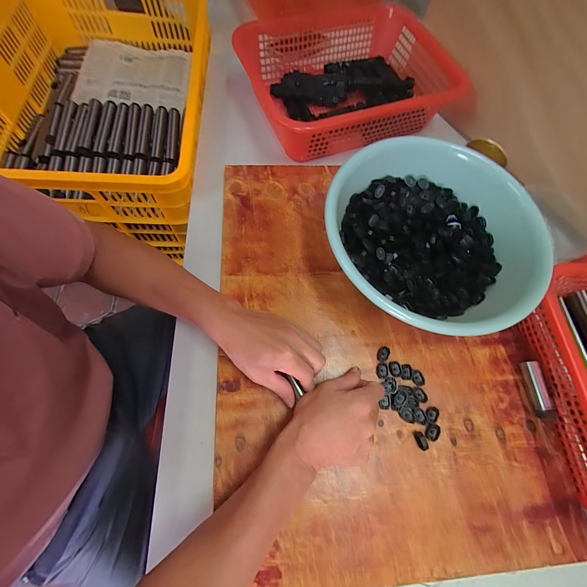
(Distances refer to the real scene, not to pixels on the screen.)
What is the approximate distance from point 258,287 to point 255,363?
0.138m

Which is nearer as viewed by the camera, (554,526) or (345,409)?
(345,409)

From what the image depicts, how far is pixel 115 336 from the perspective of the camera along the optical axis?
0.532 m

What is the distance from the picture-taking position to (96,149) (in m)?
0.575

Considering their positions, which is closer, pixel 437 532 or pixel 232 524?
pixel 232 524

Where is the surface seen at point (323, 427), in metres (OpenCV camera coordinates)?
(0.033, 0.147, 0.295)

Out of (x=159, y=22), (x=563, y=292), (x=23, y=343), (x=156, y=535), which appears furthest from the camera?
(x=159, y=22)

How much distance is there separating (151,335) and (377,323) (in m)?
0.437

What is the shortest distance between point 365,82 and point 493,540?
0.781 m

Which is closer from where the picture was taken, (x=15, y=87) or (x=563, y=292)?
(x=563, y=292)

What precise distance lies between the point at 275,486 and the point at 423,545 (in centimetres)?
20.2

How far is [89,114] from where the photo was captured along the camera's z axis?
60.4 centimetres

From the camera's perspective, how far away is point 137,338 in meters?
0.536

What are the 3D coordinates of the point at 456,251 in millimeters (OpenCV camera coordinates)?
(252, -65, 415)

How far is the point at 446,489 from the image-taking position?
33.8cm

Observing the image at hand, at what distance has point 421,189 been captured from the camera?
0.447 meters

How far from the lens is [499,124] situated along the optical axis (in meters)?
0.554

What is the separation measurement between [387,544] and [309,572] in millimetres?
94

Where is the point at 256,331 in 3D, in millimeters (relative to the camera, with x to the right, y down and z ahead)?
(-44, 45, 320)

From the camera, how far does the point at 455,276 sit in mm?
406

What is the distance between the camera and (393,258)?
0.428 meters

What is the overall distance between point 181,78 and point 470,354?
0.868 meters

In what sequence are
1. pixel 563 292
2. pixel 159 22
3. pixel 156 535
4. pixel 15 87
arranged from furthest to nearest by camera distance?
pixel 159 22
pixel 15 87
pixel 563 292
pixel 156 535
